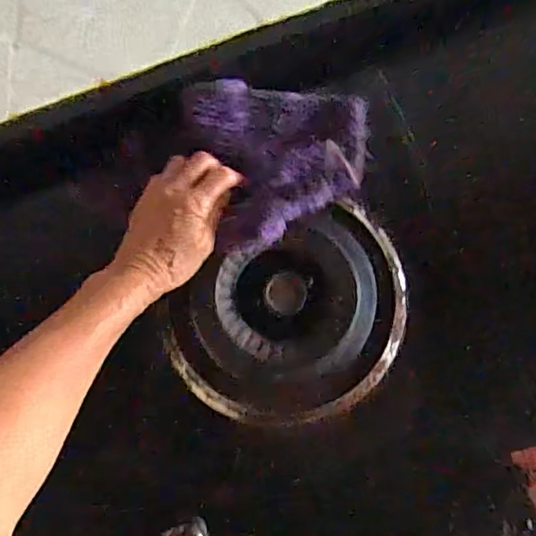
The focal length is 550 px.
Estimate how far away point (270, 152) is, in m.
0.47
